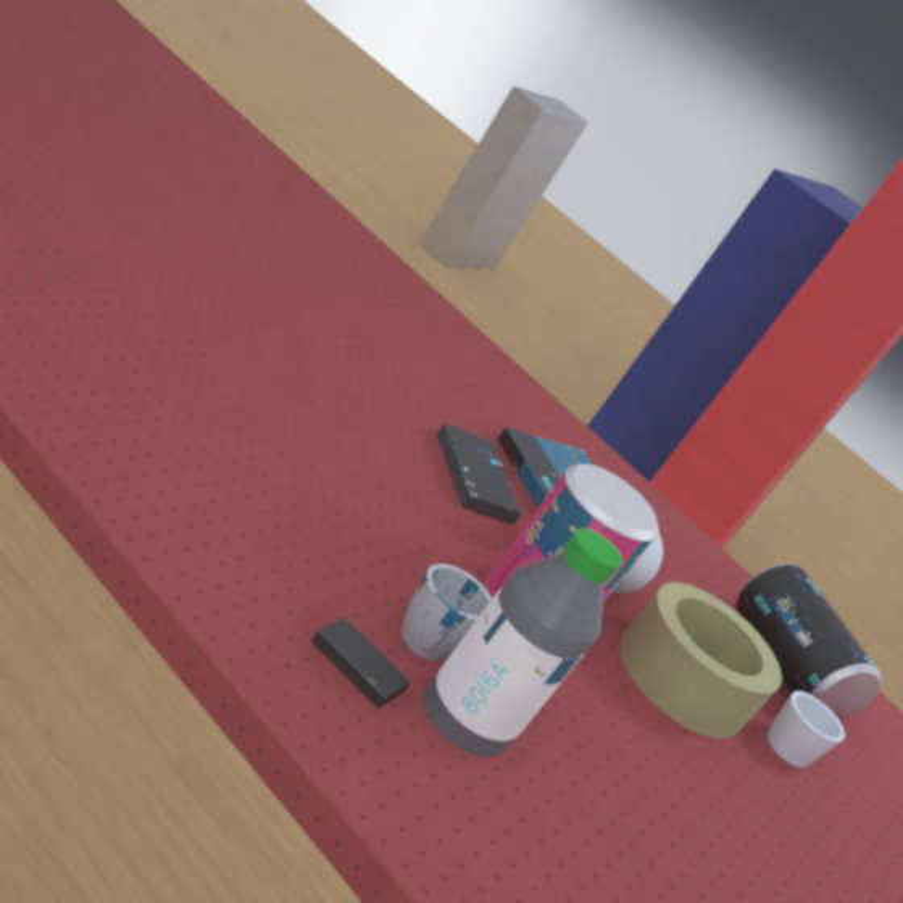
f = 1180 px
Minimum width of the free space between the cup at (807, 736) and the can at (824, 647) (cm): 2 centimetres
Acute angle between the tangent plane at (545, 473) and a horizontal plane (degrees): 0 deg
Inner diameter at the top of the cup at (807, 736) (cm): 4 centimetres
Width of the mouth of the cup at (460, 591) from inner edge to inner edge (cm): 4 centimetres
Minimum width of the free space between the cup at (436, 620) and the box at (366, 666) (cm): 3 centimetres
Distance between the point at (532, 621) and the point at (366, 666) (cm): 10 centimetres
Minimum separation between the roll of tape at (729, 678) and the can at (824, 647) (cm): 6 centimetres
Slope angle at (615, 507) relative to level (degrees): 0 deg
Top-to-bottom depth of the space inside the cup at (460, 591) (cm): 4 centimetres
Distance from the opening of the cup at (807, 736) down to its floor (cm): 3 centimetres
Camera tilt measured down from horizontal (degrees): 25 deg
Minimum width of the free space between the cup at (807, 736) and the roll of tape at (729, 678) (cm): 2 centimetres
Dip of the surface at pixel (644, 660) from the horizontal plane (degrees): 90 deg
